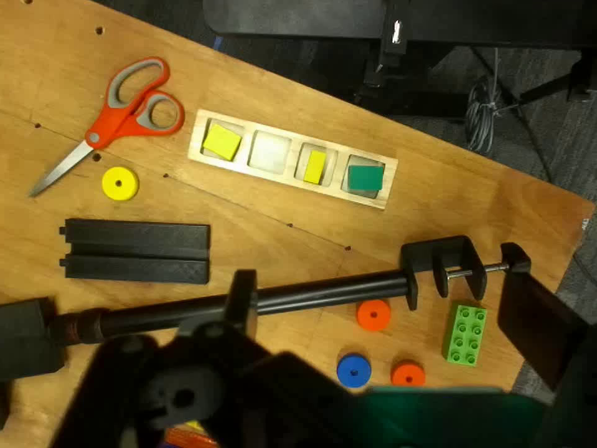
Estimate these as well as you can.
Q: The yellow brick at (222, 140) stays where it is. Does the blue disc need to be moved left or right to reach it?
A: Left.
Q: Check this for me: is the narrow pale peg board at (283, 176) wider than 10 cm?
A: No.
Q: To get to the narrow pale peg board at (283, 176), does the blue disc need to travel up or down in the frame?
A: Up.
